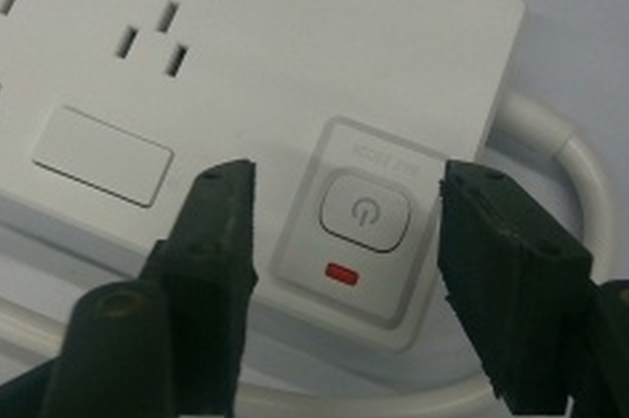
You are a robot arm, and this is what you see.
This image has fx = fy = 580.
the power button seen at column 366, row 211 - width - 1.7 cm
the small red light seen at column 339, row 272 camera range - 11.8 cm
